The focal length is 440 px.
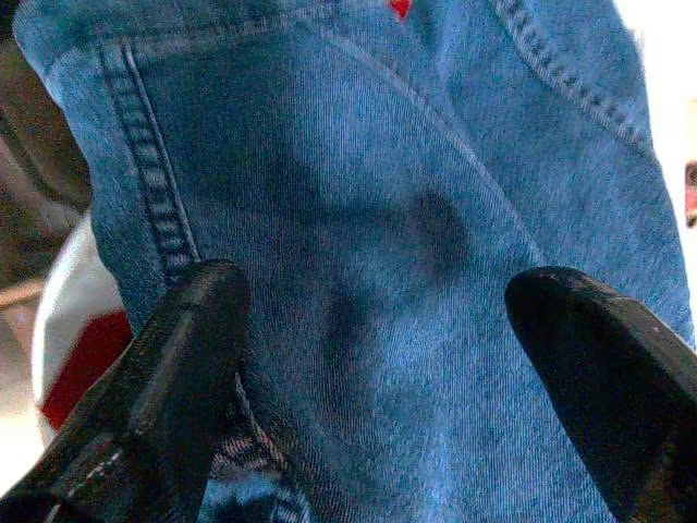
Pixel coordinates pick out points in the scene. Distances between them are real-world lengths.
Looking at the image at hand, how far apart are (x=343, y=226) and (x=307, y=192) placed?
0.015m

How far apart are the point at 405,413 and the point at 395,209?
0.191 ft

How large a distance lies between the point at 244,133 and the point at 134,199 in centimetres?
3.8

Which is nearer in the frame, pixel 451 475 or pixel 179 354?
pixel 179 354

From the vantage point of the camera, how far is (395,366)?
0.387 feet

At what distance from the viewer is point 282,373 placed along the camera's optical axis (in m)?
0.108

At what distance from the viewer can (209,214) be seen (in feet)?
0.409

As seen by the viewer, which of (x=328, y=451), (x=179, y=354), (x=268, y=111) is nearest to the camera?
(x=179, y=354)

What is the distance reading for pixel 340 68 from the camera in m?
0.143

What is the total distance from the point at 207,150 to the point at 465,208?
8.1 centimetres

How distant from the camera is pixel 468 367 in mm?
125

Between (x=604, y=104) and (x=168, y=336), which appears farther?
(x=604, y=104)

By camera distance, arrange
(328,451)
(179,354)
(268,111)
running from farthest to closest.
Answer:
(268,111) > (328,451) > (179,354)

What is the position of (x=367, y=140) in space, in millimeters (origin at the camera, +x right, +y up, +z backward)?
(6, 37, -138)

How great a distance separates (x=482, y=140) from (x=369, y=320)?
80 mm

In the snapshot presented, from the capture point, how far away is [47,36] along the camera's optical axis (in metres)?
0.136

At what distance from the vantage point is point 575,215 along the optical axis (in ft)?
0.469

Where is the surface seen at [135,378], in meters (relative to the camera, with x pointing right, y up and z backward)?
(-0.030, -0.017, -0.061)

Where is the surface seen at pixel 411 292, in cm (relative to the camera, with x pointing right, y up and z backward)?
(1.8, -1.0, -12.4)

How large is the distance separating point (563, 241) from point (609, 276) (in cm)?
1.8

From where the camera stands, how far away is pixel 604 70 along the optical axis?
6.40 inches

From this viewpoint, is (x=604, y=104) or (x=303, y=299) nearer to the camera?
(x=303, y=299)

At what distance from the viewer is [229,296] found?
8.8 centimetres
